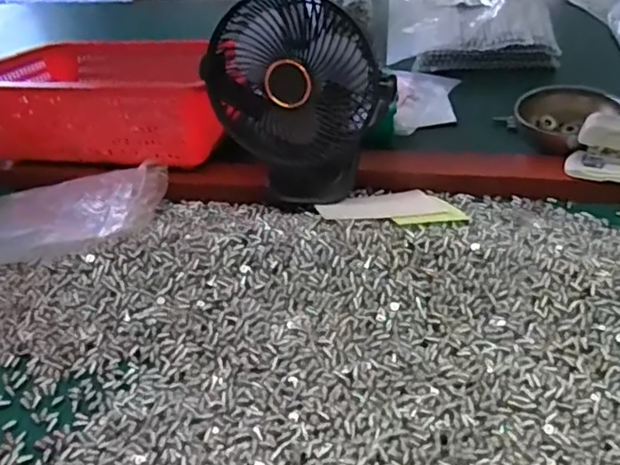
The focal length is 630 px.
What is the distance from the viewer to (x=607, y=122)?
1.804 ft

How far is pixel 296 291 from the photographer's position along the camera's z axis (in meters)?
0.488

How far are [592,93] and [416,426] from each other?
43.0 centimetres

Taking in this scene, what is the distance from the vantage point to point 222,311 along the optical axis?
19.27 inches

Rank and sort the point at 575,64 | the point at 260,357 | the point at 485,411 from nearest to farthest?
the point at 485,411 → the point at 260,357 → the point at 575,64

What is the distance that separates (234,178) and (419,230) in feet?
0.723

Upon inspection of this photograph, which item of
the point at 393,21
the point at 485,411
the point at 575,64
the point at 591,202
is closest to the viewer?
the point at 485,411

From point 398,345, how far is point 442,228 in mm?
117

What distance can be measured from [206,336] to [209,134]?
9.24 inches

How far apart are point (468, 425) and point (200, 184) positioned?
37.2 cm

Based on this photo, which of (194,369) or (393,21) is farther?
(393,21)

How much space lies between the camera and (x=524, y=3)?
35.25 inches

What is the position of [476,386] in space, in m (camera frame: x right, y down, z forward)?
(0.112, 0.104, 0.419)

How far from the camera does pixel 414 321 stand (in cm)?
47.7

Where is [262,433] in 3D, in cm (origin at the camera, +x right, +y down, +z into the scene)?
(-3.1, 13.0, 40.7)

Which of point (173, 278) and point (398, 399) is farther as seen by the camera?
point (173, 278)

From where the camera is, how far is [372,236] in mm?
515

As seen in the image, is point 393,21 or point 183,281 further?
point 393,21

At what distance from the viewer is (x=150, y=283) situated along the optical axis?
1.695 ft

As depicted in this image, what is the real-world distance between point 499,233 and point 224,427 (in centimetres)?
26.9

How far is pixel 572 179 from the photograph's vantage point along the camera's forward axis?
59.2 centimetres

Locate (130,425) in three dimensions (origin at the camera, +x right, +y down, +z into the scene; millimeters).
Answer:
(-121, 131, 429)

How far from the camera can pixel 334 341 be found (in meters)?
0.462
